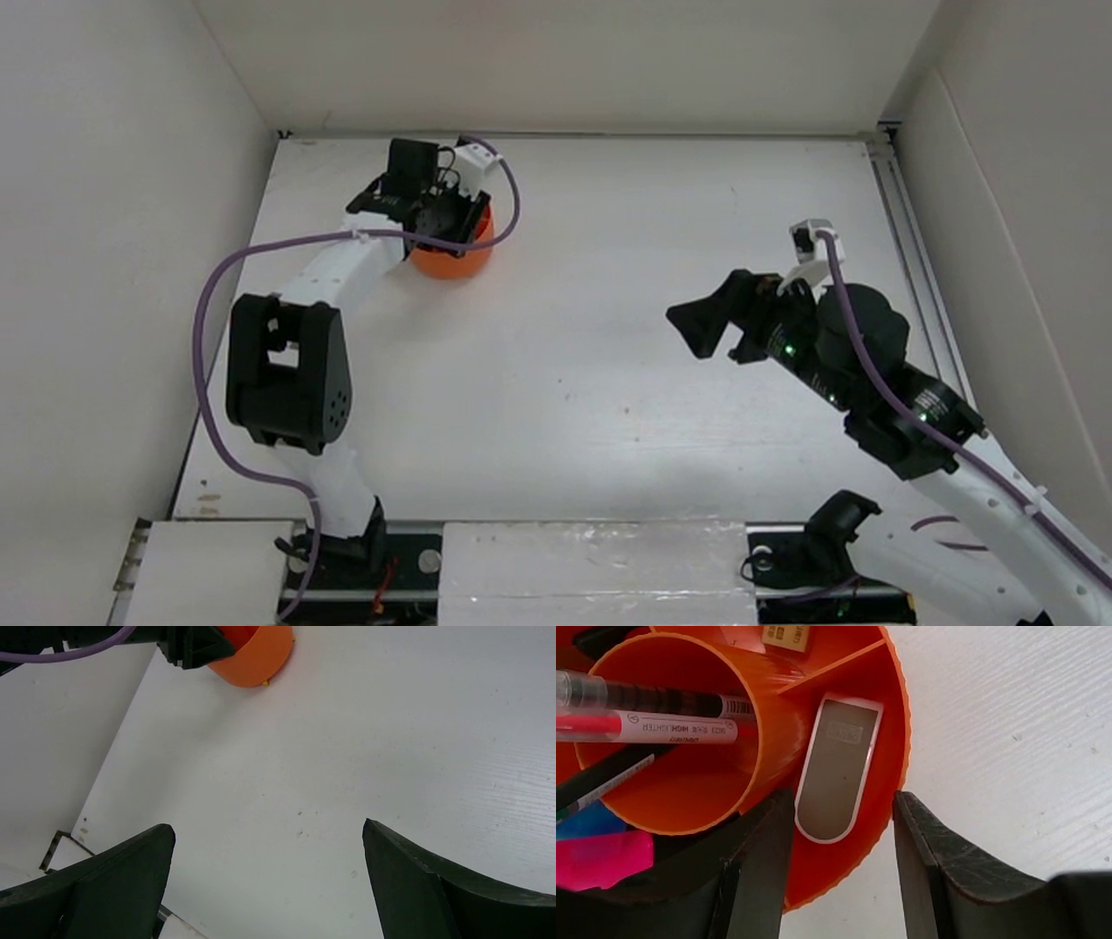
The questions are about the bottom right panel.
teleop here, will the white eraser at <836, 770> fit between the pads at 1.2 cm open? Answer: no
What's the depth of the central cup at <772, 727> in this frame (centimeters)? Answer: I'd say 13.7 cm.
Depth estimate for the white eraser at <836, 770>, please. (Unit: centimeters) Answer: It's 18.2 cm away.
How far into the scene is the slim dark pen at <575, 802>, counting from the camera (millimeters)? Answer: Estimated at 124 mm.
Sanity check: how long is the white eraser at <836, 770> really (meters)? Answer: It's about 0.061 m long.
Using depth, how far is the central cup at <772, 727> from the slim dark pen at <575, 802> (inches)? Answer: It's about 2.3 in.
